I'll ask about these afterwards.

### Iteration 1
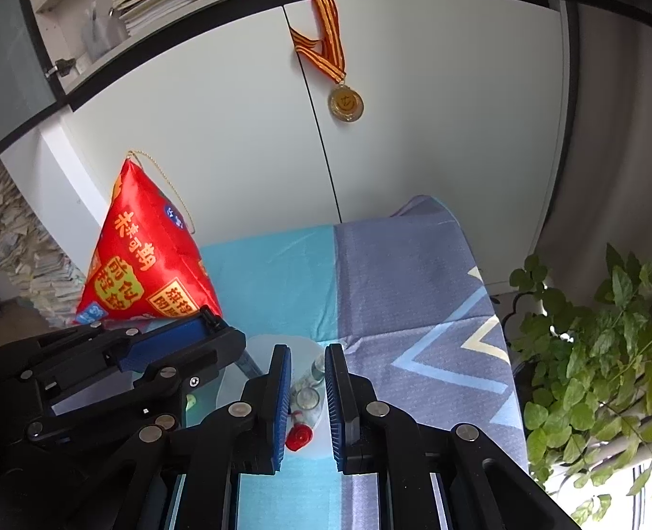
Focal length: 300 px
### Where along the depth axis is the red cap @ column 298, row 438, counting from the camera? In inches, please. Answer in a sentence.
The depth at the red cap @ column 298, row 438 is 4.4 inches.

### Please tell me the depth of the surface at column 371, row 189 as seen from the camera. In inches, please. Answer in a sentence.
The camera sees the surface at column 371, row 189 at a depth of 23.0 inches.

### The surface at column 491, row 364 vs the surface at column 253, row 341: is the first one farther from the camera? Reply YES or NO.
YES


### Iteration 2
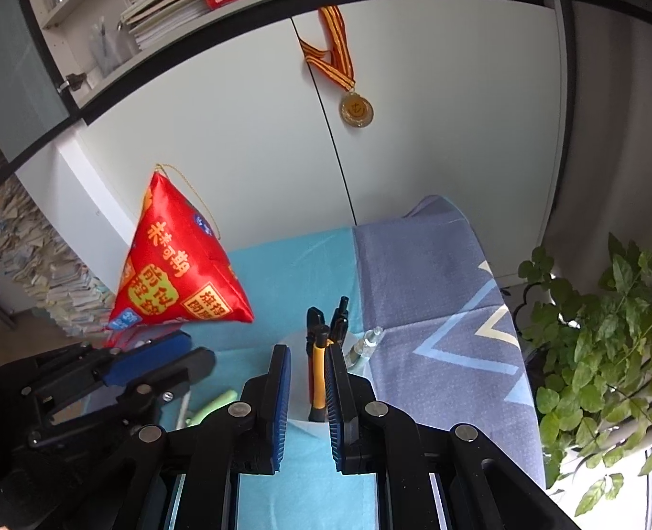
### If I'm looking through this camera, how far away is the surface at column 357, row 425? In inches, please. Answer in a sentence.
The surface at column 357, row 425 has a depth from the camera of 2.9 inches.

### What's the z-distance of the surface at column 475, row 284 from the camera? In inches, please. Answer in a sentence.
The depth at the surface at column 475, row 284 is 11.8 inches.

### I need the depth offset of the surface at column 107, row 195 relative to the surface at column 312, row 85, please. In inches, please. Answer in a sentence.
The difference in camera distance, the surface at column 107, row 195 minus the surface at column 312, row 85, is 4.4 inches.

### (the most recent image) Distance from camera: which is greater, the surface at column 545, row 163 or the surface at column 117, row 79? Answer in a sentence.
Of the surface at column 545, row 163 and the surface at column 117, row 79, the one with the larger depth is the surface at column 545, row 163.


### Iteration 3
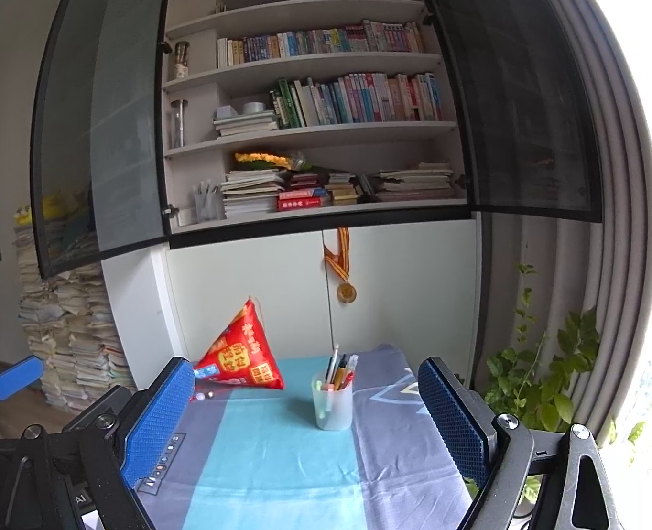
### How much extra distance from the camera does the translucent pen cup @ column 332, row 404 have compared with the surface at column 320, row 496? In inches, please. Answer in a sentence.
The translucent pen cup @ column 332, row 404 is more remote from the camera than the surface at column 320, row 496 by 5.1 inches.

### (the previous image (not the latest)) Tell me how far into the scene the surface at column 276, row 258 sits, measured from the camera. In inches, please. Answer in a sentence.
Relative to the camera, the surface at column 276, row 258 sits at a depth of 16.4 inches.

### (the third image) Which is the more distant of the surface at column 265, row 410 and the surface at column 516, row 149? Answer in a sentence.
Comparing the surface at column 265, row 410 with the surface at column 516, row 149, the object at greater depth is the surface at column 516, row 149.

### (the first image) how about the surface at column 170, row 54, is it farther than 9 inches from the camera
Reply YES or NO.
YES

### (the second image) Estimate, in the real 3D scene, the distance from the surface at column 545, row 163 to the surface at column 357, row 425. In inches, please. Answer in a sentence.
Going straight from the surface at column 545, row 163 to the surface at column 357, row 425 covers 29.0 inches.

